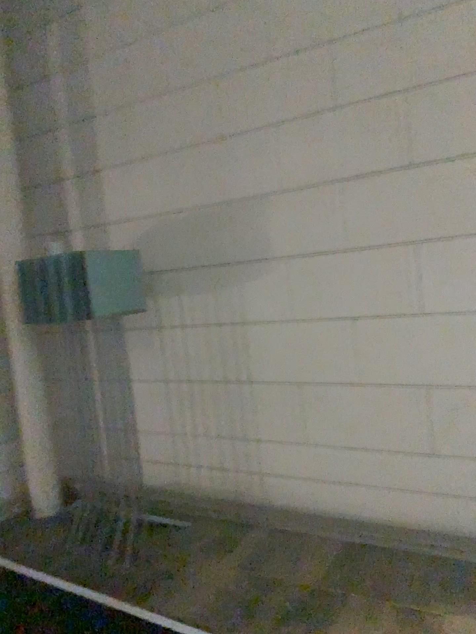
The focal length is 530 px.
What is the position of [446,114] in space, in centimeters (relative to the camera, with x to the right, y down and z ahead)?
(108, -101, 271)

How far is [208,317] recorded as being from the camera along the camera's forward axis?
3596 millimetres

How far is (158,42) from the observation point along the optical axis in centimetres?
354

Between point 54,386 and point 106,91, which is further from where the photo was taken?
point 54,386

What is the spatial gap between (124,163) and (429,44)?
2131mm

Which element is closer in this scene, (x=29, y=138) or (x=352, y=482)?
(x=352, y=482)

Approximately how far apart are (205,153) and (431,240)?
154cm

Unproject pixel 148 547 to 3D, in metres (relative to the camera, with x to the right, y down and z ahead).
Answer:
(-0.52, 1.40, 3.12)

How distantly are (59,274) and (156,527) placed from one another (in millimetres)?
1690

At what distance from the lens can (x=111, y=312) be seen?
3211 millimetres

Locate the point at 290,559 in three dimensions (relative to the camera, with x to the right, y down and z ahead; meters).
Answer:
(0.29, 1.35, 2.84)

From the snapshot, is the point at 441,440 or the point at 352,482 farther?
the point at 352,482

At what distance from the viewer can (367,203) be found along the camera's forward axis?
9.77 ft

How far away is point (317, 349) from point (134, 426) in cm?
164

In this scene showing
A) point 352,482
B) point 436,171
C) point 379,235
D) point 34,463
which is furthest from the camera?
point 34,463

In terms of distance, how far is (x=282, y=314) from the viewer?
332 centimetres

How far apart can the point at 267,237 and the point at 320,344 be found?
74 centimetres

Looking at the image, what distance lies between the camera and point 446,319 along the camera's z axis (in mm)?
2828

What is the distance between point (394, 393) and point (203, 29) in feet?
8.38

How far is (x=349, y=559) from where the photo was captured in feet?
9.14

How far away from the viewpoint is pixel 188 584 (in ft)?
8.88

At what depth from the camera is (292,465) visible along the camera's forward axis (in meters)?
3.40

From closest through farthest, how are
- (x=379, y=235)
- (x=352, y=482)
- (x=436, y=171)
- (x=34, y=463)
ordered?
(x=436, y=171)
(x=379, y=235)
(x=352, y=482)
(x=34, y=463)
